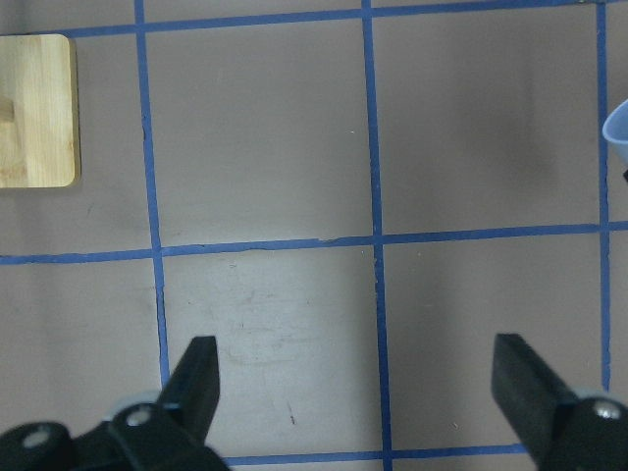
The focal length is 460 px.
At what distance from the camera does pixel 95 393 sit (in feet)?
1.67

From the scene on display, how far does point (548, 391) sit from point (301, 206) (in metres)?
0.40

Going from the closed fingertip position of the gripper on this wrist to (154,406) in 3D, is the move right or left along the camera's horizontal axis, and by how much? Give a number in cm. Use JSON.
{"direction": "left", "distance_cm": 4.9}

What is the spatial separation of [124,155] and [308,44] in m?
0.23

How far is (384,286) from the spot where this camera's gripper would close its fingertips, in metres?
0.34

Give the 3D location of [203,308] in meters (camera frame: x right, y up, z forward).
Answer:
(-0.129, -0.081, 0.500)

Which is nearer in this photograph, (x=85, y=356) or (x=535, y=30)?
(x=535, y=30)

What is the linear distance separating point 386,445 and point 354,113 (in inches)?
14.29

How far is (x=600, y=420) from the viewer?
9.4 cm

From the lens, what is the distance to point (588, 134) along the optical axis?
0.48 m

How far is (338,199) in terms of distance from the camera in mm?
490

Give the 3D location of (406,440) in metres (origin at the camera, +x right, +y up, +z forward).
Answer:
(0.093, -0.226, 0.504)

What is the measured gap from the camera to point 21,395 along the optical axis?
0.51 m

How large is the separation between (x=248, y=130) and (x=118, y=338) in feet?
0.88

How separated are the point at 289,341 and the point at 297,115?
24.4cm

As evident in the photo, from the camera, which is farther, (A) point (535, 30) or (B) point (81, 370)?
(B) point (81, 370)

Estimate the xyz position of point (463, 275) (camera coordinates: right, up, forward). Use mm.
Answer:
(152, -44, 491)

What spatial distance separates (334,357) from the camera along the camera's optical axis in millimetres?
500

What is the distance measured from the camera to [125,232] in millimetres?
497

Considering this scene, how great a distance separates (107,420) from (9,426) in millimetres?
542

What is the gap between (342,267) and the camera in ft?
1.62

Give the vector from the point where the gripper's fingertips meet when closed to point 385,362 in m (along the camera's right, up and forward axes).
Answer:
(0.057, -0.101, 0.340)

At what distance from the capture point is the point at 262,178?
1.608 feet

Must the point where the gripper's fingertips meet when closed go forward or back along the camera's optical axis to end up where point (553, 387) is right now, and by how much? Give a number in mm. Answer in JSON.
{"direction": "back", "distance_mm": 49}
